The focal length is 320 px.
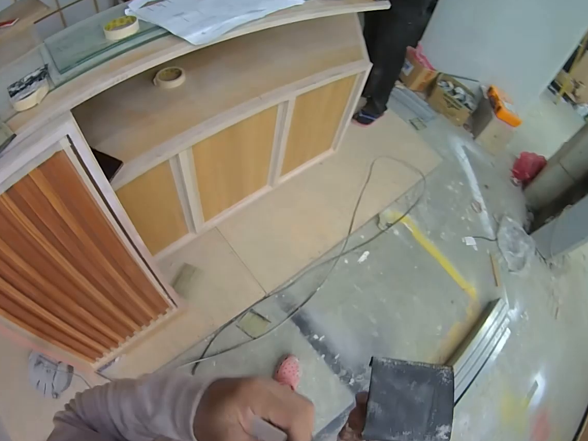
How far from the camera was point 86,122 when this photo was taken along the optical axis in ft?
2.672

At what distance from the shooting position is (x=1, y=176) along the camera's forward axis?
1.291 ft

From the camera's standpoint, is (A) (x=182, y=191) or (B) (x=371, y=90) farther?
(B) (x=371, y=90)

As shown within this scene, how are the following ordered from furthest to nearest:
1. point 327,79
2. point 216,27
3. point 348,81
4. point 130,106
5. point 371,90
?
point 371,90, point 348,81, point 327,79, point 130,106, point 216,27

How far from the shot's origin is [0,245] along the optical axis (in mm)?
456

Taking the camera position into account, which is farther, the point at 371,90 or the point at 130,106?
the point at 371,90

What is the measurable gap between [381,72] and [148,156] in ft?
4.918

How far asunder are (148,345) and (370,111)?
1.826 meters

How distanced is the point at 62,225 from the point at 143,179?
0.330 m

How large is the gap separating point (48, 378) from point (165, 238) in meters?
0.825

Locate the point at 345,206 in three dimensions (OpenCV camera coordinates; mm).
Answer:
(267, -77, 1637)

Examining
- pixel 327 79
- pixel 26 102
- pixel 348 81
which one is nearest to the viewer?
pixel 26 102

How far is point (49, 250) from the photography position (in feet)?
1.863

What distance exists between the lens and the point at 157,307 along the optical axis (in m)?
1.050

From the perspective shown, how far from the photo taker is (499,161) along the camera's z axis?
2208 mm

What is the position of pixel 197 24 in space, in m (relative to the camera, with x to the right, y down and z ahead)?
(-0.198, -0.458, 0.606)

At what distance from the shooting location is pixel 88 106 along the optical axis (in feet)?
2.673

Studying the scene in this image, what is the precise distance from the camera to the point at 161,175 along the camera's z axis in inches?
34.75

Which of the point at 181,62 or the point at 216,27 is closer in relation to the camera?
the point at 216,27

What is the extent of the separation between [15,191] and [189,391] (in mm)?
540

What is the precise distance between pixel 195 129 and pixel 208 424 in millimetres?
793

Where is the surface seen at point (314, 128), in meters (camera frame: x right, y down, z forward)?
(0.091, -0.392, 1.312)

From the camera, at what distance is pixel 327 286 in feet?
4.977
